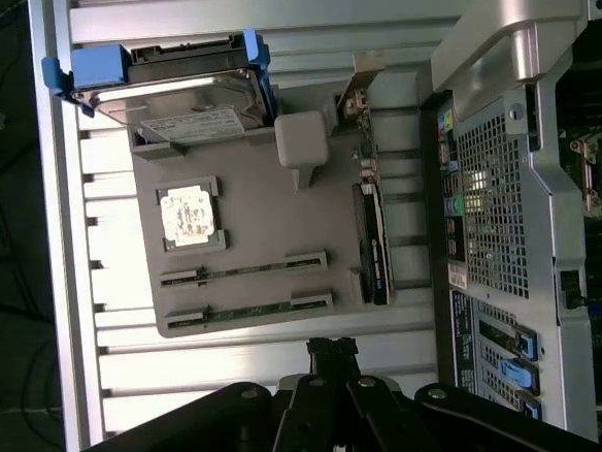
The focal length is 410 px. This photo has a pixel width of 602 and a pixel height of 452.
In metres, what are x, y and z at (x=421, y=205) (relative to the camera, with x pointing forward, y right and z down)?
(0.369, 0.110, -0.018)

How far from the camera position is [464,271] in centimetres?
31.9

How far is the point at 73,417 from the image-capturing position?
1.220ft

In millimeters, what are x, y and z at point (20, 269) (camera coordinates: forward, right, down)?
(1178, -815, 127)

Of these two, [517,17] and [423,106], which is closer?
[517,17]

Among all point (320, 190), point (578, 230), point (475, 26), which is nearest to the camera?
point (578, 230)

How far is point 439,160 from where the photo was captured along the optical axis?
34.6 cm

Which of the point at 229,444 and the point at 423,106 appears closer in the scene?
the point at 229,444

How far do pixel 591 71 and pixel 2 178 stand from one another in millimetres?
1401

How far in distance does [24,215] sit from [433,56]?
126.3 cm

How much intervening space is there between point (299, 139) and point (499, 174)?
0.423ft

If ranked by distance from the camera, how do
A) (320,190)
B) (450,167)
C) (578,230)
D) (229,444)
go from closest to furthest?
(229,444) → (578,230) → (450,167) → (320,190)

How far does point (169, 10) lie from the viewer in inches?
14.63

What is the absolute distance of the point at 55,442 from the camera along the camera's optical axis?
1.192 meters

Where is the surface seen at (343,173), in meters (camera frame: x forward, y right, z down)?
(0.361, 0.038, -0.046)

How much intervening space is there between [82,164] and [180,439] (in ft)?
1.155

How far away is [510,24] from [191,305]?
1.030 feet

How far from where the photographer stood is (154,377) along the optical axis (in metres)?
0.374

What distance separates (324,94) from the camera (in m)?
0.364

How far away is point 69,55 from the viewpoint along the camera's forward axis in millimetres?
371

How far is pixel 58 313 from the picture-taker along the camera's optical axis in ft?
1.223

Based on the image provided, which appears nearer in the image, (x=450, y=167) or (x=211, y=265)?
(x=450, y=167)

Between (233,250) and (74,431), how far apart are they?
0.224m
